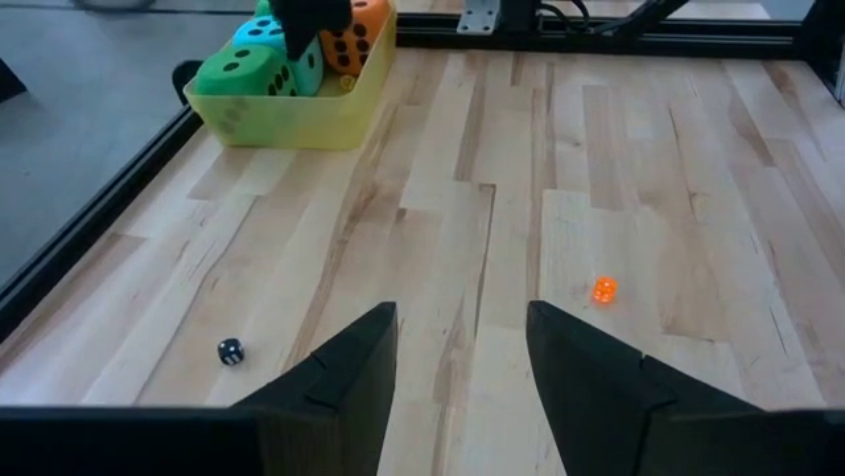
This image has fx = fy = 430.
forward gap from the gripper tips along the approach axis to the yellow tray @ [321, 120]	35.3 cm
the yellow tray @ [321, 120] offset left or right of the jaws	Left: 11.8 cm
